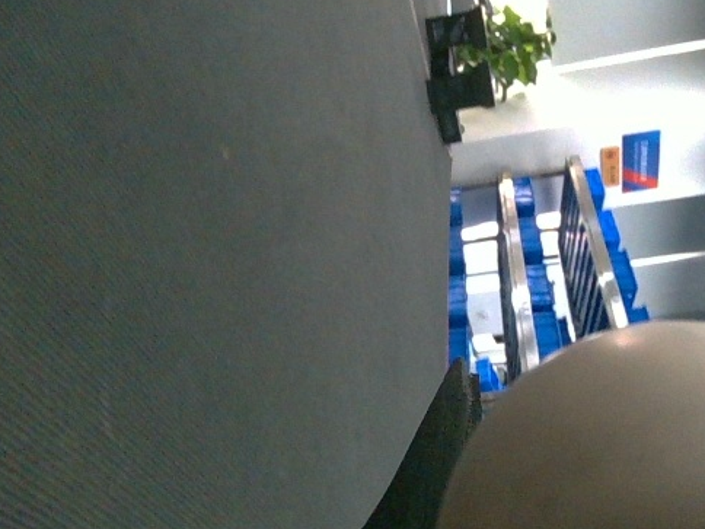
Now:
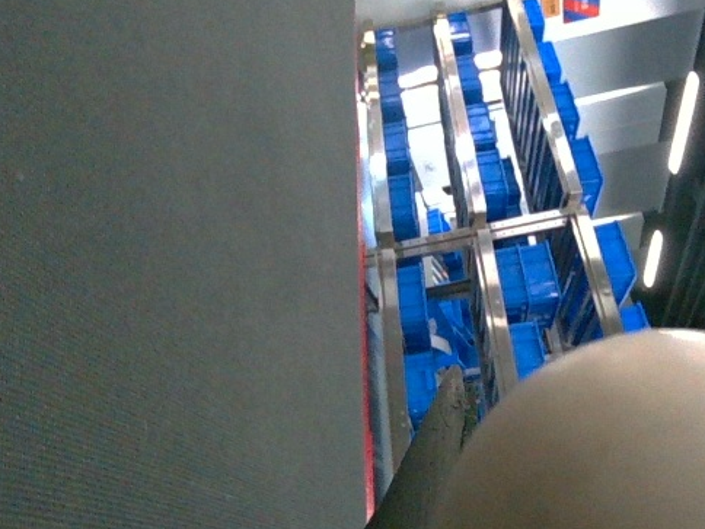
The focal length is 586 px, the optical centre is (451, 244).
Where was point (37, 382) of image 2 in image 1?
out of view
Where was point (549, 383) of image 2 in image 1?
on the gripper
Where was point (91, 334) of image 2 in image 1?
out of view
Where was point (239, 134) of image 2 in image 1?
[369, 368]
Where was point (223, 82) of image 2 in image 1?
[364, 326]
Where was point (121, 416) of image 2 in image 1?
out of view
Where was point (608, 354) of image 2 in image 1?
on the gripper
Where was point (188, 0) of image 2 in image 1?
[350, 268]
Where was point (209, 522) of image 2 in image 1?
out of view
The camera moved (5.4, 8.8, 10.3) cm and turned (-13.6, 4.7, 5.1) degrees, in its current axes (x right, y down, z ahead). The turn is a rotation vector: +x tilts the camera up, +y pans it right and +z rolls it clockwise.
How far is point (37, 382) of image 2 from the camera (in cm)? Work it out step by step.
In image 1: out of view, so can't triangulate
Depth ≈ 23.4 cm
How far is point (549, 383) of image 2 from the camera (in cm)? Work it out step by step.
In image 1: it moves with the camera, so can't triangulate
Depth ≈ 8.6 cm
